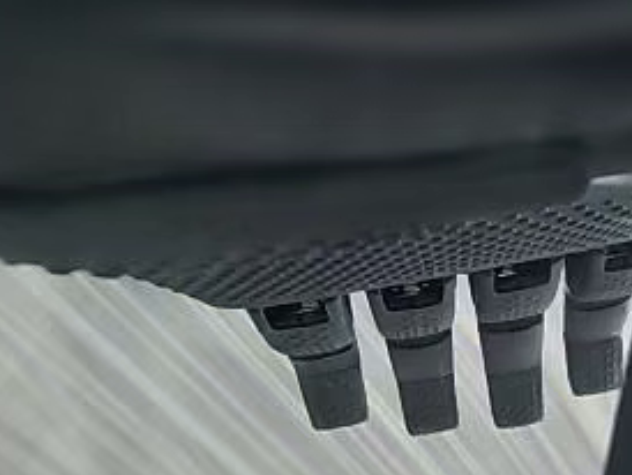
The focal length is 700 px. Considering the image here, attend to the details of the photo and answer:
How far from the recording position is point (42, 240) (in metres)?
0.076

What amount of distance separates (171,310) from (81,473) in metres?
0.151

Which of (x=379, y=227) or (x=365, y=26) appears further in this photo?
(x=379, y=227)

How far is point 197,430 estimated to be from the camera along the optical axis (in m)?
0.667

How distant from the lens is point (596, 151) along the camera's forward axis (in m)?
0.058

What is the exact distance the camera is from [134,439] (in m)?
0.653

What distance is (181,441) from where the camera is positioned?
0.664 m

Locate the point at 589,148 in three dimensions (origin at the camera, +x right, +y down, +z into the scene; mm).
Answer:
(23, -8, 57)

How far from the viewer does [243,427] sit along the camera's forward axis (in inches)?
26.86

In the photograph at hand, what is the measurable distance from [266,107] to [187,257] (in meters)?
0.029

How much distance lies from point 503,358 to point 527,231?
3.48 inches

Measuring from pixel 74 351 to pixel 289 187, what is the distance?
59.9cm

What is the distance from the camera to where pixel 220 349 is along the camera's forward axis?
664mm

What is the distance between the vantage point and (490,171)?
6.1cm

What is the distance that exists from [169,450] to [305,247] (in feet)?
2.019

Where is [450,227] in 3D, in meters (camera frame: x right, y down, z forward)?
(0.016, -0.001, 0.082)

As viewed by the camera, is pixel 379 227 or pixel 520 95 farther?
pixel 379 227

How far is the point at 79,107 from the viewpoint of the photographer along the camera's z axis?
6.2cm

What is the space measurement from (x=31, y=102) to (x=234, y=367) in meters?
0.623

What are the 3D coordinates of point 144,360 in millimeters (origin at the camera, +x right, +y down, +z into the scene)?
(-139, 106, 645)
